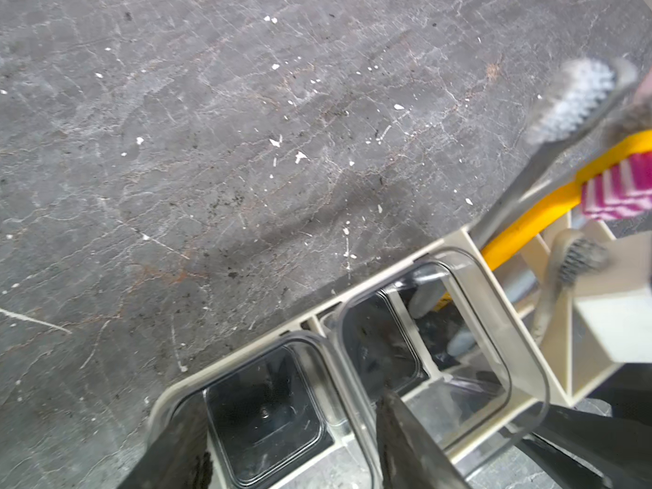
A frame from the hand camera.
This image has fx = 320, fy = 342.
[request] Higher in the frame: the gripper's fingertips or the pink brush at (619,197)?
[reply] the pink brush at (619,197)
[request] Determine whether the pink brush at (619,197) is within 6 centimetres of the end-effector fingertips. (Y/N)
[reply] N
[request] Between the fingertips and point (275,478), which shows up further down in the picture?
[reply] point (275,478)
